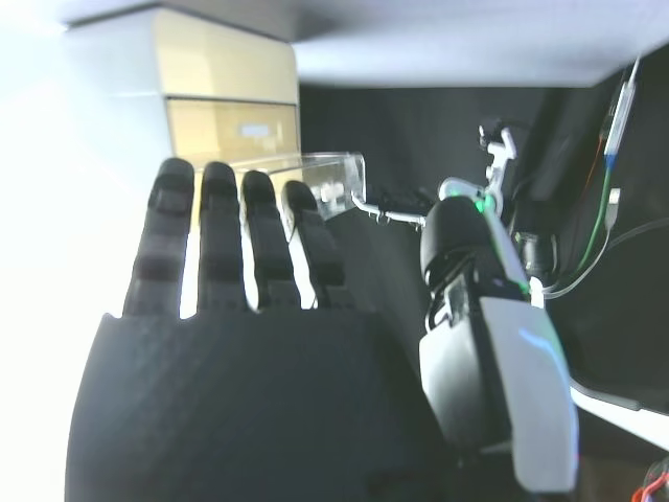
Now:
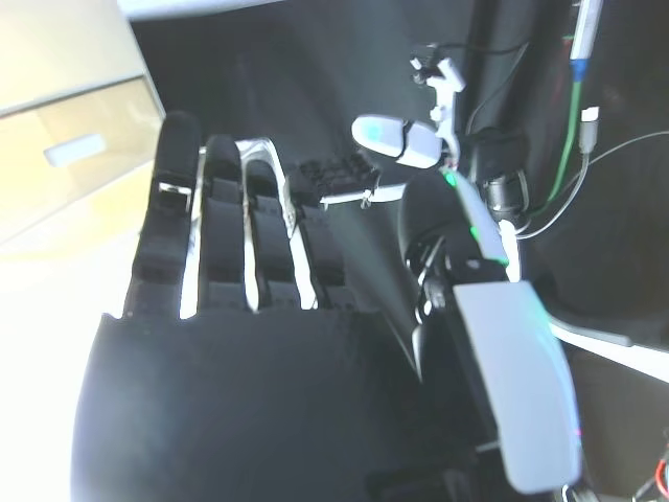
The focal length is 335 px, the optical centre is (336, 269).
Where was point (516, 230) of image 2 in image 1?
[544, 287]
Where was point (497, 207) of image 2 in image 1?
[528, 264]
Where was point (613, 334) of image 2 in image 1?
[624, 398]
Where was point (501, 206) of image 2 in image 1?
[532, 263]
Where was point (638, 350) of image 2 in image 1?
[643, 413]
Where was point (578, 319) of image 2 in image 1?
[596, 385]
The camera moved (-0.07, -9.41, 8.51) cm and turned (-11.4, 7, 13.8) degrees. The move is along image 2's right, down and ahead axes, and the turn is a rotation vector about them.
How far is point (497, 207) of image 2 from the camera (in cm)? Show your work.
Match in image 1: (528, 264)
Lens distortion: small
Corrected for the turn = (528, 264) rotated by (11.4, -7, -13.8) degrees = (469, 159)
Parallax in y = 159 − 207 = -48 px
Pixels from centre = 159 − 269 = -110 px
Depth = (focal length × move down − pixels from centre × move ahead) / parallax = (335 × (-9.41) − (-110) × 8.51) / (-48) = (-3152.35 − (-936.1)) / (-48) = -2216.25 / (-48) = 46.2 cm
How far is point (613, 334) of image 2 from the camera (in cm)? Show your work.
Match in image 1: (624, 398)
Lens distortion: too large to triangulate
Estimated depth ≈ 43.1 cm
